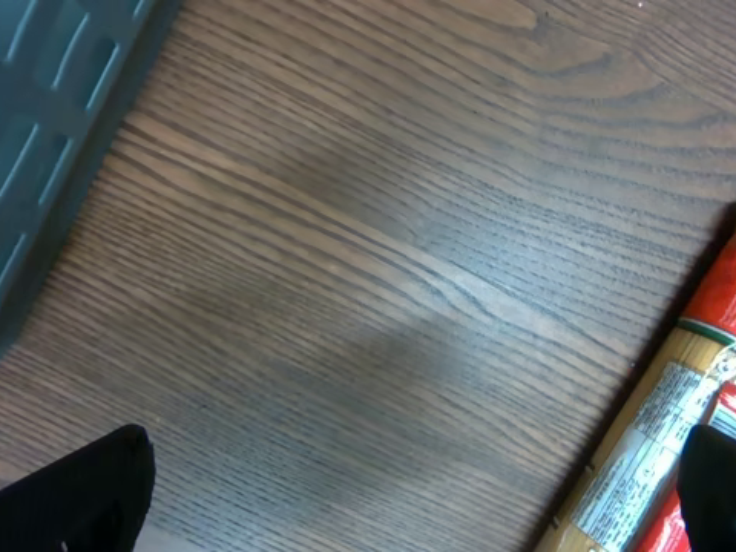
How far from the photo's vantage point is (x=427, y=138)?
0.223 metres

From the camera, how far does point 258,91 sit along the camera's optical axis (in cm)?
22.3

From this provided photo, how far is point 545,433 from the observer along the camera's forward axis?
0.729 ft

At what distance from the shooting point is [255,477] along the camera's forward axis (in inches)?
8.81

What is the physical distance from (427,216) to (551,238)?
0.058m

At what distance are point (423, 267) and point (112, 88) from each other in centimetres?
14.1

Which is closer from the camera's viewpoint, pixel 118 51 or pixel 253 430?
pixel 118 51

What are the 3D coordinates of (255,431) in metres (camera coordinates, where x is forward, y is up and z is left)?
(0.224, -0.069, 0.049)

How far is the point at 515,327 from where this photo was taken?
0.222 m

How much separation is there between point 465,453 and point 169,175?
0.180 meters

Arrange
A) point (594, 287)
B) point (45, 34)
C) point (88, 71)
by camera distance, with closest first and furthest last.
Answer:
point (45, 34) → point (88, 71) → point (594, 287)

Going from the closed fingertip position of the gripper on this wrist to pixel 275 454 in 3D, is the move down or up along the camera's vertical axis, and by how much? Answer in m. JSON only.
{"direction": "down", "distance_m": 0.045}

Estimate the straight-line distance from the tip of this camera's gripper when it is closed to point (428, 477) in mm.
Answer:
142

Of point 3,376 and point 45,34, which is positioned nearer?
point 45,34

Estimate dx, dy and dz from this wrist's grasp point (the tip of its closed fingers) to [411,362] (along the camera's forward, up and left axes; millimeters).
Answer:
(128, -5, -13)

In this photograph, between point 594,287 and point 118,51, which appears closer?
point 118,51

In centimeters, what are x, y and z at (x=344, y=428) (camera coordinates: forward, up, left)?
(22.3, -6.8, 1.0)

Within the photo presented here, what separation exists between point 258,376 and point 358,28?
0.161 metres

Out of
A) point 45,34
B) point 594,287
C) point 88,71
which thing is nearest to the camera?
point 45,34

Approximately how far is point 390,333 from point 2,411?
0.170 meters

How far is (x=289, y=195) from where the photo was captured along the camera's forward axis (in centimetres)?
22.3

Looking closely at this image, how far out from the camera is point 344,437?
8.79 inches

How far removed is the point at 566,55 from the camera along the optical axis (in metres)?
0.222

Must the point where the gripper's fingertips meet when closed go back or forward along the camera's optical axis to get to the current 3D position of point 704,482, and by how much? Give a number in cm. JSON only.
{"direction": "back", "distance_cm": 1.8}

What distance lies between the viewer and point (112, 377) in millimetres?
224

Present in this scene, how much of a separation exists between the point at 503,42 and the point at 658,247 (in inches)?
4.69

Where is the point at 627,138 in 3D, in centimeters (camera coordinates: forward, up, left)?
(22.2, 6.4, -12.1)
